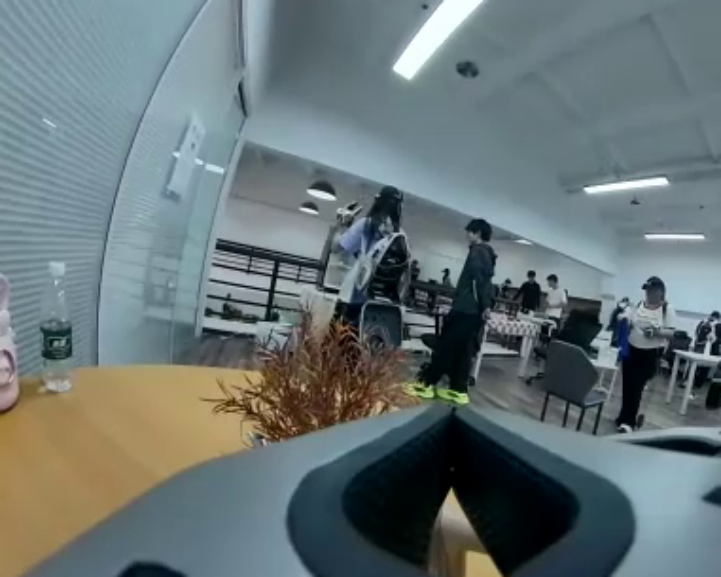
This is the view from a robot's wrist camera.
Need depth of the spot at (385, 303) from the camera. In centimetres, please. 180.9
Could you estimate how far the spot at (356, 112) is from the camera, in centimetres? 328.7
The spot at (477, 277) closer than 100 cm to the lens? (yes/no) No
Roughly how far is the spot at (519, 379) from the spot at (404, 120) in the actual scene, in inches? 149.5
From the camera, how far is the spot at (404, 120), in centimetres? 345.0
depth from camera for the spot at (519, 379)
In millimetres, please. 3209
